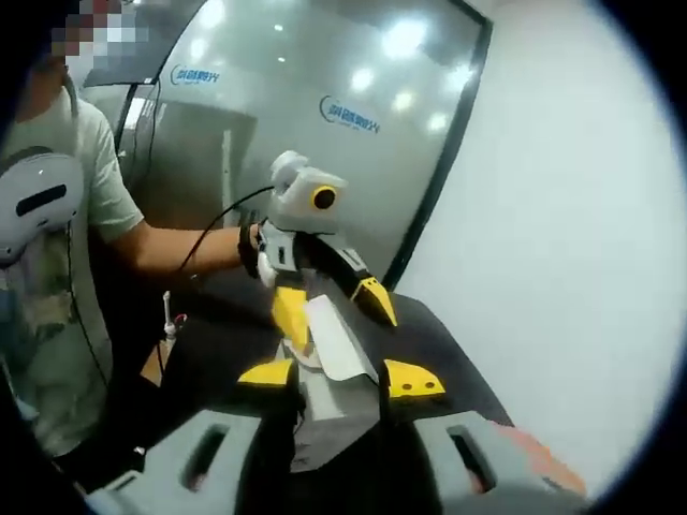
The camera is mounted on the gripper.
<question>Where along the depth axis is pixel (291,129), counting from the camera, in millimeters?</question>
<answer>703 millimeters</answer>
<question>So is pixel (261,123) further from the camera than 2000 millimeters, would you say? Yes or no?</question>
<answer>no</answer>
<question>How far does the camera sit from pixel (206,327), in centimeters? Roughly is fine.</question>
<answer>32 centimeters</answer>
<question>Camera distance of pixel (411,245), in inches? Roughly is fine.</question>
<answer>37 inches</answer>
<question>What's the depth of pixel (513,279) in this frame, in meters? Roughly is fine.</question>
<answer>0.48 meters</answer>
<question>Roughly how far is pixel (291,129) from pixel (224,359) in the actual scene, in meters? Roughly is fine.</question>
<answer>0.74 meters</answer>
